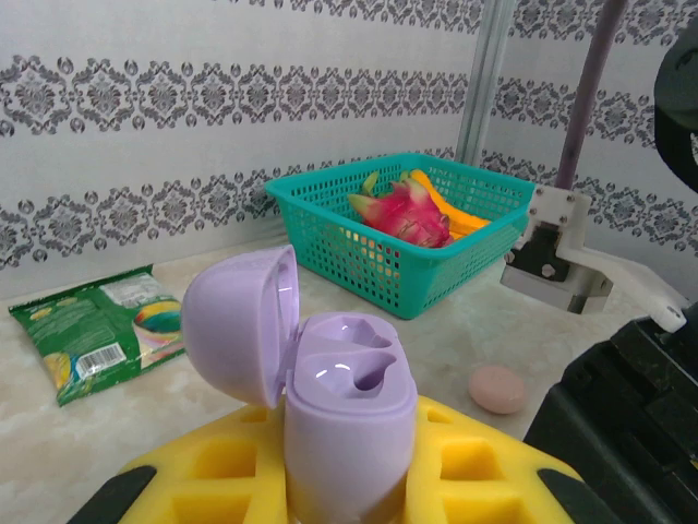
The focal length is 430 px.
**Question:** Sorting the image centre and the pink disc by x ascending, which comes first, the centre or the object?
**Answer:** the centre

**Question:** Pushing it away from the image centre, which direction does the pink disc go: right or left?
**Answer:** right

